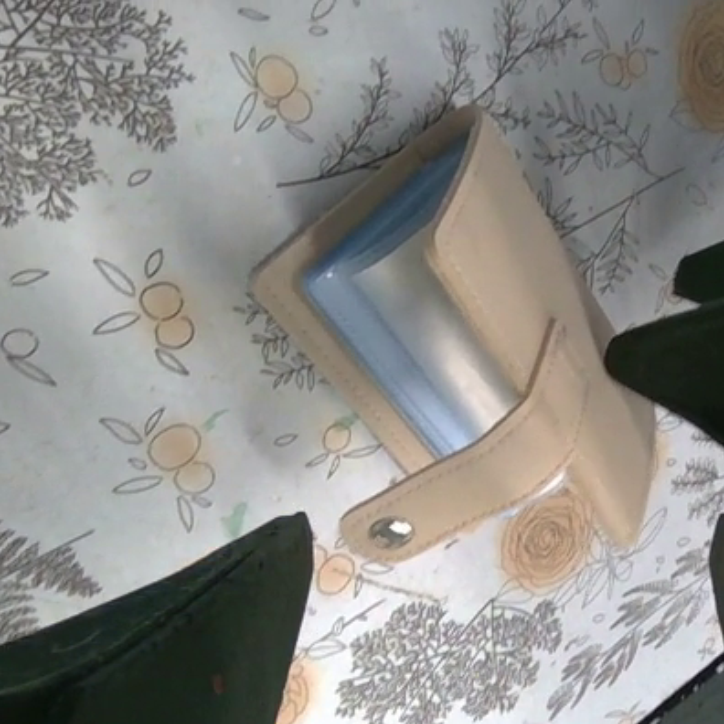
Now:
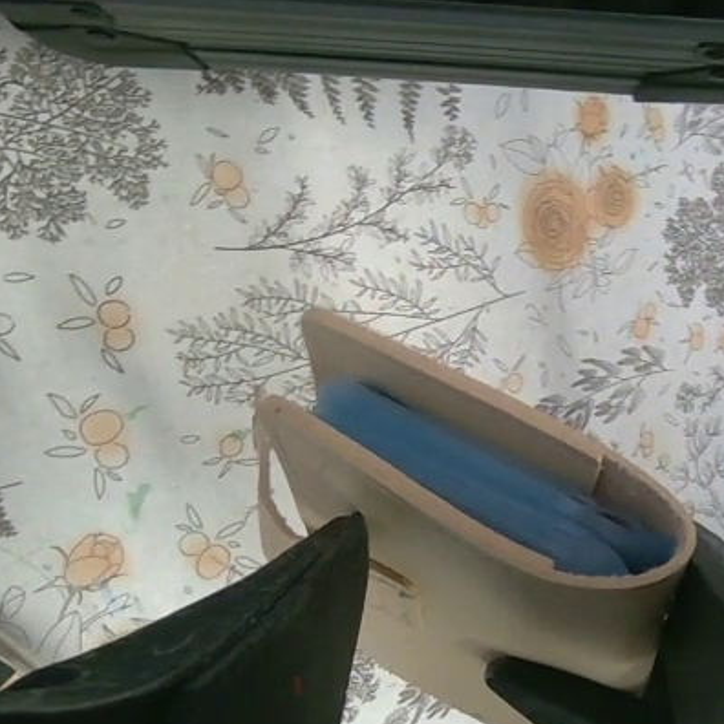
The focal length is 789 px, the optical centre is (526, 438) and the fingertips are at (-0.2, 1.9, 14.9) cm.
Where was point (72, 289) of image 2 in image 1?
[101, 279]
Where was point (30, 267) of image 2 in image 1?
[40, 260]
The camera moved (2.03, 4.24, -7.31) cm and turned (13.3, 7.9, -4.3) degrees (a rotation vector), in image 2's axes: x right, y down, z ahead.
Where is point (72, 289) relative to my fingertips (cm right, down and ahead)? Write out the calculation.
In image 1: (101, 279)
Lens distortion: small
Without the rotation = (101, 279) rotated by (-13.3, -7.9, 4.3) degrees = (-31, 421)
Parallax in y = 421 - 289 = 132 px
Pixels from centre = 421 - 438 = -17 px
Depth = (focal length * move down - pixels from centre * move ahead) / parallax = (789 * 4.24 - (-17) * (-7.31)) / 132 = (3345.36 - 124.27) / 132 = 3221.09 / 132 = 24.4 cm
Right of the camera ≈ -14.2 cm
Down from the camera ≈ -4.7 cm
From the fingertips = (right, down, depth) - fingertips = (-14.2, -4.7, 24.4) - (-0.2, 1.9, 14.9) = (-14.0, -6.6, 9.5) cm
Is that point where the fingertips would close? no
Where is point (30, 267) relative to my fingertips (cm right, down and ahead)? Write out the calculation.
In image 1: (40, 260)
Lens distortion: small
Without the rotation = (40, 260) rotated by (-13.3, -7.9, 4.3) degrees = (-96, 396)
Parallax in y = 396 - 267 = 129 px
Pixels from centre = 396 - 438 = -42 px
Depth = (focal length * move down - pixels from centre * move ahead) / parallax = (789 * 4.24 - (-42) * (-7.31)) / 129 = (3345.36 - 307.02) / 129 = 3038.34 / 129 = 23.6 cm
Right of the camera ≈ -15.0 cm
Down from the camera ≈ -5.2 cm
From the fingertips = (right, down, depth) - fingertips = (-15.0, -5.2, 23.6) - (-0.2, 1.9, 14.9) = (-14.8, -7.1, 8.7) cm
Is that point where the fingertips would close? no
